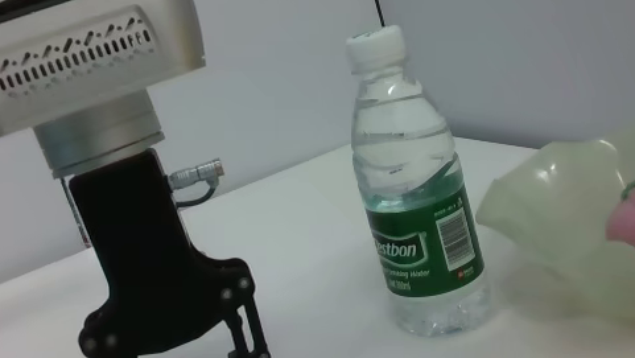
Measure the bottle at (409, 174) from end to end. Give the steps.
Actual size ≈ 17.7 cm
Endpoints: (370, 33), (452, 331)
Size in pixels = √((452 − 370)² + (331 − 33)²) = 309 px
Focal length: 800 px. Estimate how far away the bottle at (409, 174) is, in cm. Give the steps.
Distance from the camera = focal length × actual size / size in pixels = 800 × 17.7 / 309 = 45.8 cm
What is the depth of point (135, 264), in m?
0.368
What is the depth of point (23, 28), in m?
0.313
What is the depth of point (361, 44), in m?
0.430
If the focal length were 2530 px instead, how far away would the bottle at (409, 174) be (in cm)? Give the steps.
Distance from the camera = focal length × actual size / size in pixels = 2530 × 17.7 / 309 = 144.9 cm
